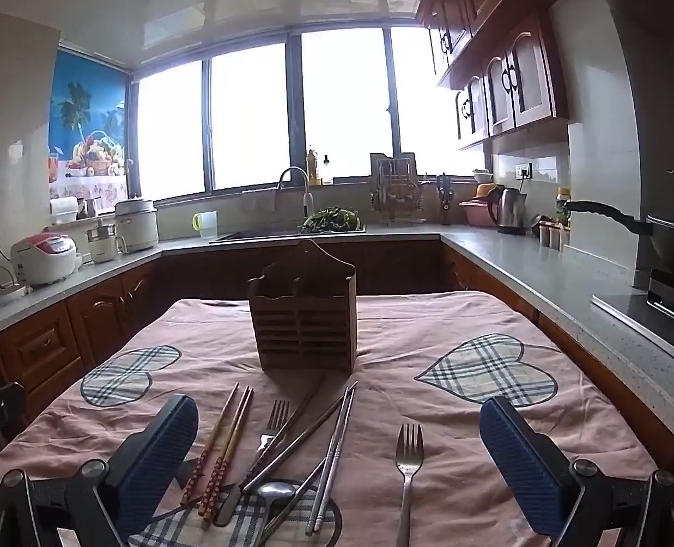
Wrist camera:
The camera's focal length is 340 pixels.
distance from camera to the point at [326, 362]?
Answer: about 0.470 m
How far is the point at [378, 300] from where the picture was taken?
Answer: about 0.766 m
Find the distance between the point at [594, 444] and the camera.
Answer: about 0.242 m
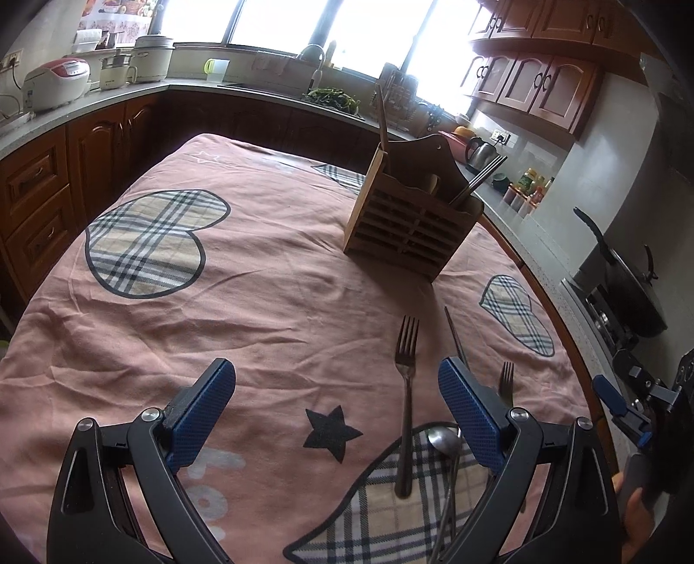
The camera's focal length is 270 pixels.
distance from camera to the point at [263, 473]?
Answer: about 0.136 m
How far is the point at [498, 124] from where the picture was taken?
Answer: about 1.357 m
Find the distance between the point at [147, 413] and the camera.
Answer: about 0.064 m
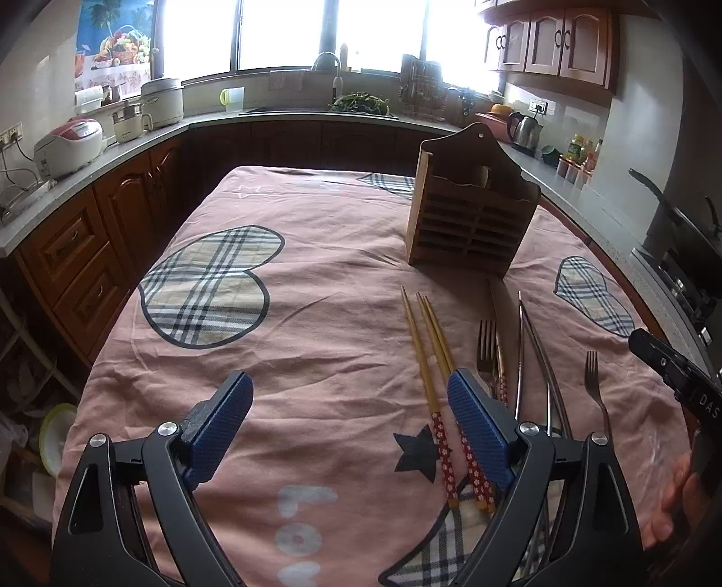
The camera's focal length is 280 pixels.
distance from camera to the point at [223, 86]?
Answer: about 1.333 m
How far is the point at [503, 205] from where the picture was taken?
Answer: about 0.271 m
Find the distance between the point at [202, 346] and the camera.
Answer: about 0.216 m
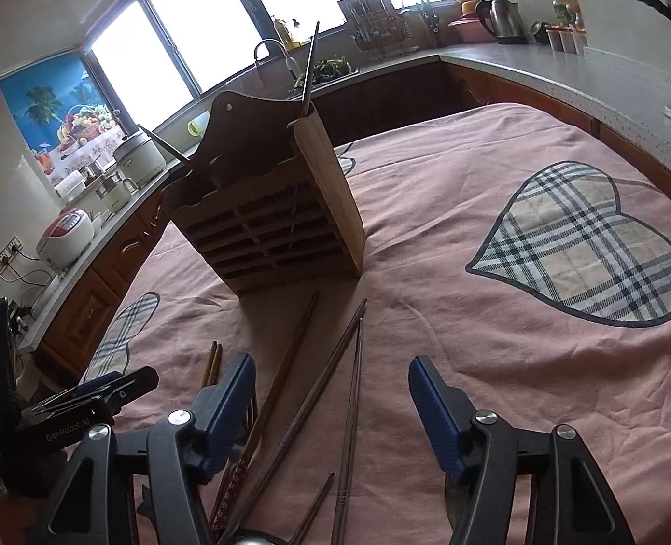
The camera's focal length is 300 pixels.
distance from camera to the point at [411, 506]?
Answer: about 0.113 m
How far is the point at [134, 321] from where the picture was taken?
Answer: about 0.366 m
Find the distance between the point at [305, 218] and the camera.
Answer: about 0.223 m
